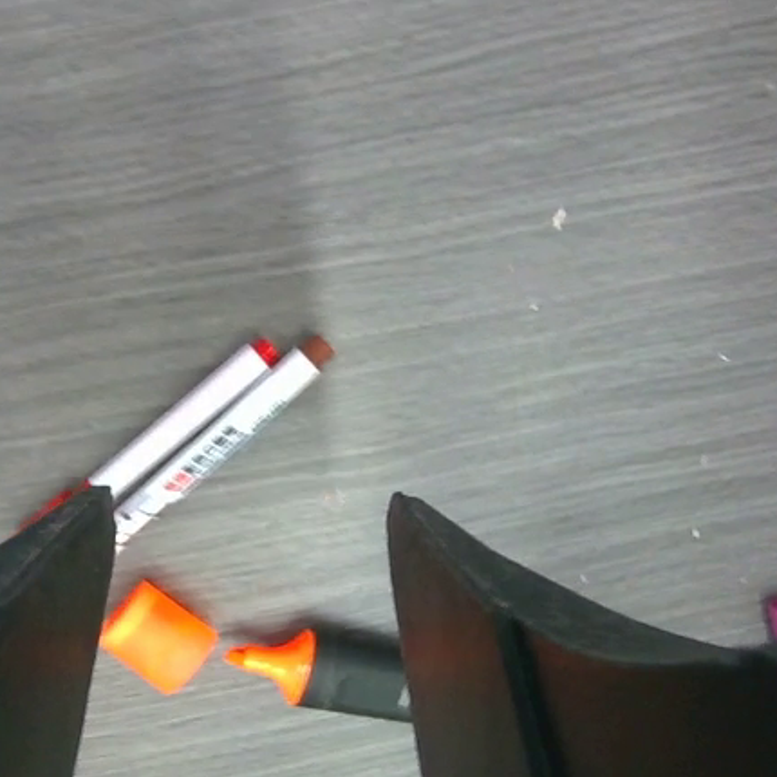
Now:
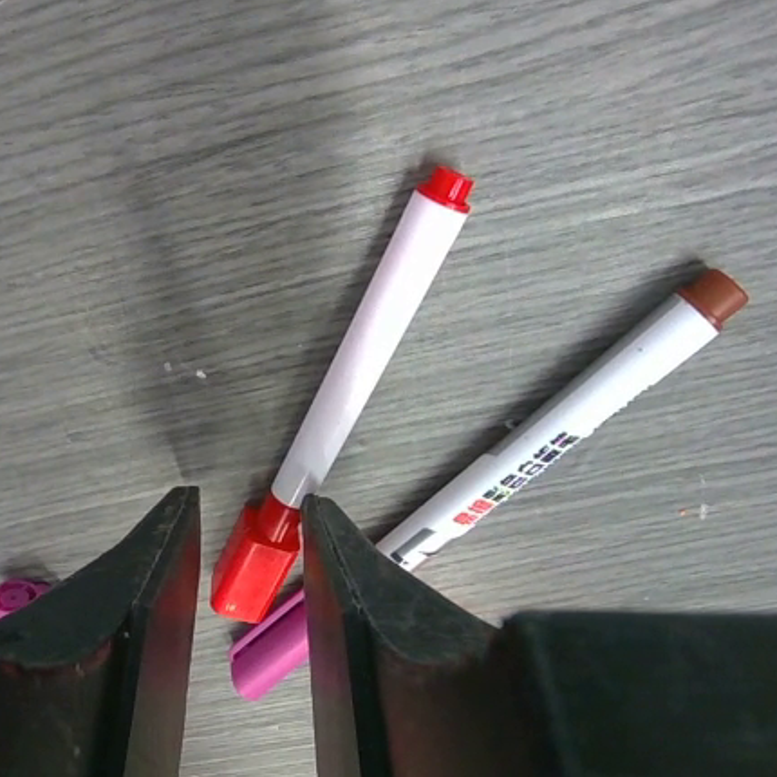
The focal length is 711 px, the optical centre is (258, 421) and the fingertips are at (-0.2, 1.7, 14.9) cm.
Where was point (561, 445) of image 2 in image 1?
[229, 435]
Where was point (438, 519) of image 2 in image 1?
[154, 487]
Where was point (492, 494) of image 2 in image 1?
[188, 469]
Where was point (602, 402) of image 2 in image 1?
[252, 407]
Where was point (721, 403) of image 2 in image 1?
[332, 411]
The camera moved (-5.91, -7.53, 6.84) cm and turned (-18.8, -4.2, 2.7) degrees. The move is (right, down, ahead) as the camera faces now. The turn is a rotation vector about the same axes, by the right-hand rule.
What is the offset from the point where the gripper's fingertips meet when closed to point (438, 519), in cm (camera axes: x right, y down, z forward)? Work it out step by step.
In image 1: (154, 487)
Lens distortion: small
Without the rotation = (154, 487) rotated by (18.8, 4.2, -2.7) degrees = (203, 254)
Disparity in y = 254 - 519 = -265 px
Pixels from centre = 254 - 421 = -167 px
Depth = (focal length * move down - pixels from centre * move ahead) / disparity = (711 * (-7.53) - (-167) * 6.84) / (-265) = (-5353.83 - (-1142.28)) / (-265) = -4211.55 / (-265) = 15.9 cm
Right of the camera = (x - centre x) * depth / focal length = (438 - 258) * 15.9 / 711 = 4.0 cm
Down from the camera = (y - centre y) * depth / focal length = (519 - 421) * 15.9 / 711 = 2.2 cm
Offset = (right, down, depth) - fingertips = (4.0, 2.2, 15.9) - (-0.2, 1.7, 14.9) = (4.2, 0.5, 1.0) cm
Between the fingers? maybe
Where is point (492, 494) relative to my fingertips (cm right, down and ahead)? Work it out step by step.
In image 1: (188, 469)
Lens distortion: small
Without the rotation = (188, 469) rotated by (18.8, 4.2, -2.7) degrees = (236, 234)
Disparity in y = 234 - 494 = -260 px
Pixels from centre = 234 - 421 = -187 px
Depth = (focal length * move down - pixels from centre * move ahead) / disparity = (711 * (-7.53) - (-187) * 6.84) / (-260) = (-5353.83 - (-1279.08)) / (-260) = -4074.75 / (-260) = 15.7 cm
Right of the camera = (x - centre x) * depth / focal length = (492 - 258) * 15.7 / 711 = 5.2 cm
Down from the camera = (y - centre y) * depth / focal length = (494 - 421) * 15.7 / 711 = 1.6 cm
Offset = (right, down, depth) - fingertips = (5.2, 1.6, 15.7) - (-0.2, 1.7, 14.9) = (5.4, -0.1, 0.8) cm
Between the fingers? no
